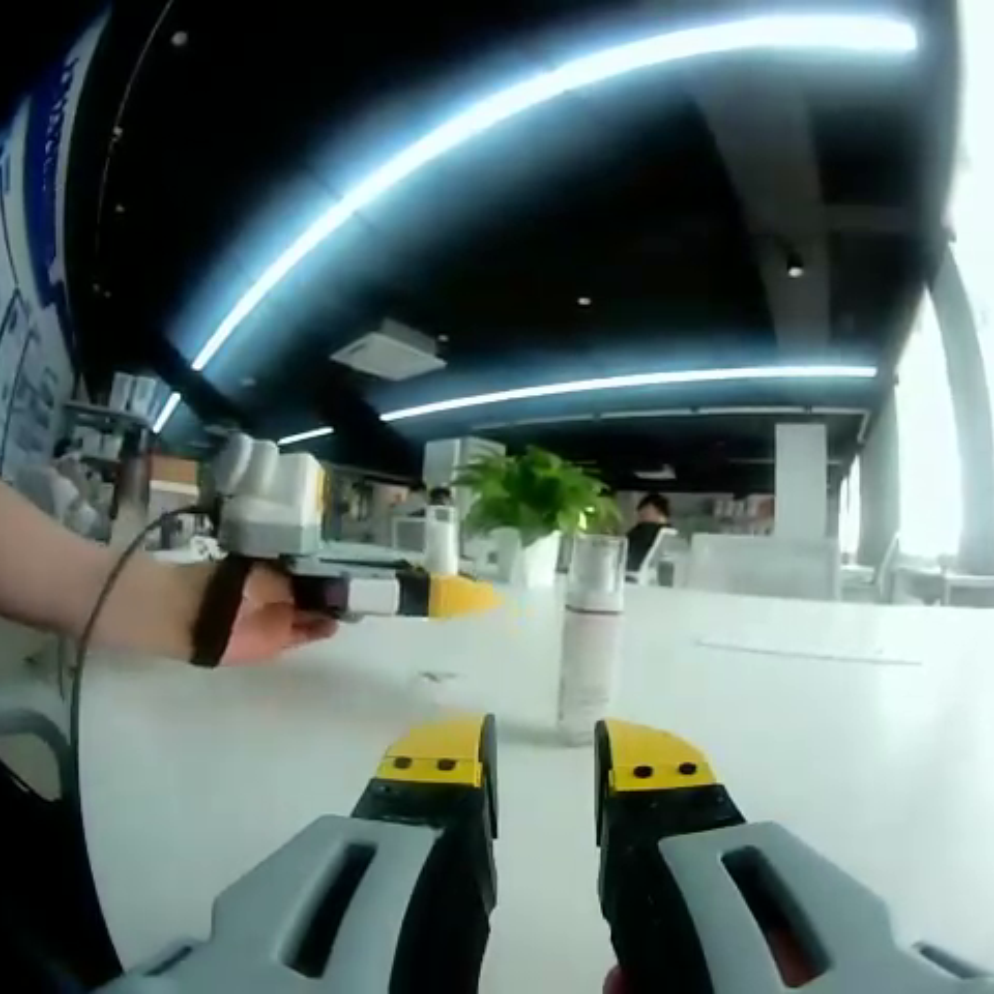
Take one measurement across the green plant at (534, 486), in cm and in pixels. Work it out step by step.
Physical size ≈ 19.7 cm
Endpoints: (528, 448), (543, 536)
Size in the image = sqrt((543 - 528)^2 + (536 - 448)^2) = 89 px
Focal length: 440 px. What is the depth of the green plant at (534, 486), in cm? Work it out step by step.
Depth = focal length * physical size / size in the image = 440 * 19.7 / 89 = 97.4 cm
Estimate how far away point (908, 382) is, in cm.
290.8
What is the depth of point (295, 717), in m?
0.20
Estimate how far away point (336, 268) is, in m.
2.65
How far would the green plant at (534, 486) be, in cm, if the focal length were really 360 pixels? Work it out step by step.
Depth = focal length * physical size / size in the image = 360 * 19.7 / 89 = 79.7 cm
